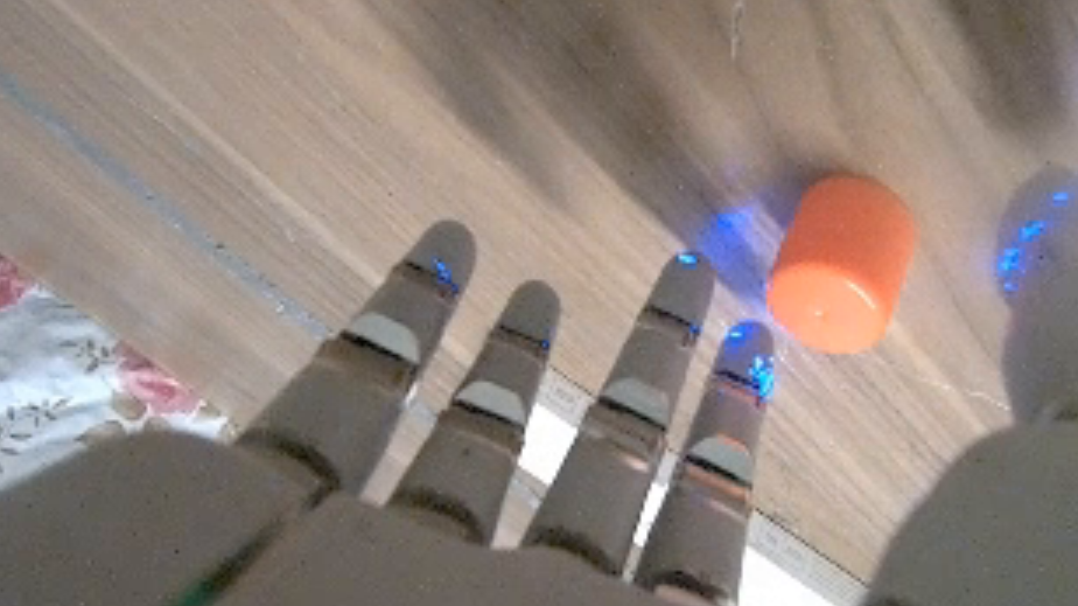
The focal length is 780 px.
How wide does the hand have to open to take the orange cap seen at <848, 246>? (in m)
about 0.024 metres
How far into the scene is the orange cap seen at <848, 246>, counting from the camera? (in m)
about 0.156 metres
